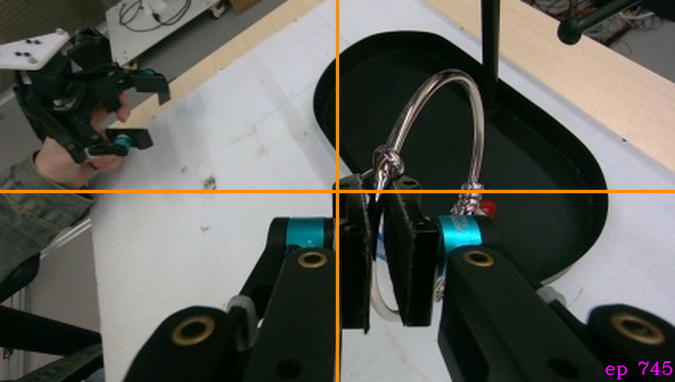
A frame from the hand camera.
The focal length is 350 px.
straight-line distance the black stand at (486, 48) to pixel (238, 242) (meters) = 0.283
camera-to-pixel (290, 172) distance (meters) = 0.371
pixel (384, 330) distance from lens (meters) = 0.271
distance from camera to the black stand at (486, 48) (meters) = 0.260
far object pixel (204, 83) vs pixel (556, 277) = pixel (204, 83)
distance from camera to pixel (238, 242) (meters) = 0.354
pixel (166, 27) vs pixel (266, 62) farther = pixel (166, 27)
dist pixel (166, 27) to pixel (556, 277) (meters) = 2.081
